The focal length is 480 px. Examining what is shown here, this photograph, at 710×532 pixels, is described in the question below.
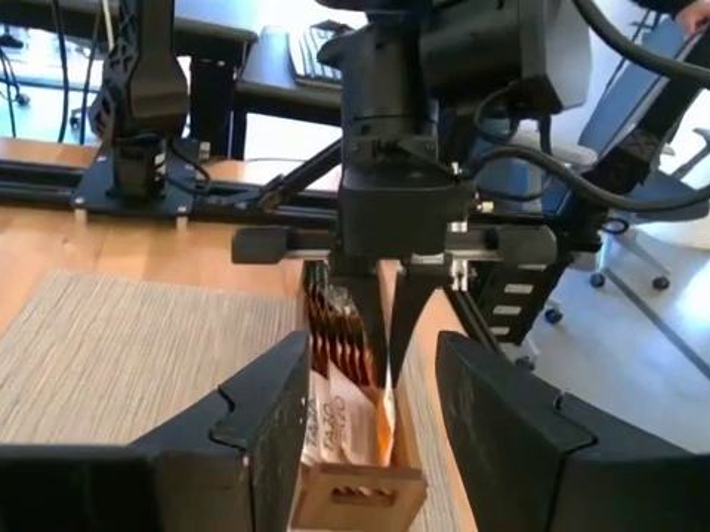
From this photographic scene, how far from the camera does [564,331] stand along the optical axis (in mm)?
2043

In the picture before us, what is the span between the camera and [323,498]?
28.7cm

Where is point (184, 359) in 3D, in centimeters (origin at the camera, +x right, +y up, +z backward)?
(-14.5, -8.0, -39.8)

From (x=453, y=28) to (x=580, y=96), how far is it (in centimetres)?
7.7

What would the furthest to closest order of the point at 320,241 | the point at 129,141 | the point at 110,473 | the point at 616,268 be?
the point at 616,268 > the point at 129,141 > the point at 320,241 > the point at 110,473

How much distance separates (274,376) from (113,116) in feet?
1.611

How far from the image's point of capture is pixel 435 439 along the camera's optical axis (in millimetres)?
392

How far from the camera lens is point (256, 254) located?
0.277m

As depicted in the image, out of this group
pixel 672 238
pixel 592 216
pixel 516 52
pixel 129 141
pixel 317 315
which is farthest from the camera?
pixel 672 238

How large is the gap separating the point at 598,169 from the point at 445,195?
553 millimetres

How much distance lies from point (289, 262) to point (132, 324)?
7.41 inches

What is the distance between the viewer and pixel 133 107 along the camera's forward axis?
464 millimetres

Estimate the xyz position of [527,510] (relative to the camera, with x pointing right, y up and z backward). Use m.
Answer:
(0.025, -0.036, -0.071)

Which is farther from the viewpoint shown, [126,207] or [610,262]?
[610,262]

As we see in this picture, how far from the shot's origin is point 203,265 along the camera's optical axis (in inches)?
19.93

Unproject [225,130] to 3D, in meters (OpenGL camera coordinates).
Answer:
(-0.243, 0.252, -0.884)

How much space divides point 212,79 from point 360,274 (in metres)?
0.692

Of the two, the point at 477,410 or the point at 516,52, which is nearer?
the point at 477,410

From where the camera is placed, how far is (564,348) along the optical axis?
1954 mm

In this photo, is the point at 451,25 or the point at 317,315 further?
the point at 317,315

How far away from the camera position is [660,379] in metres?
1.934

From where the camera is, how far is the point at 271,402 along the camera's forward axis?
0.232 feet

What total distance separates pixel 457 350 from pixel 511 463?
0.086 ft
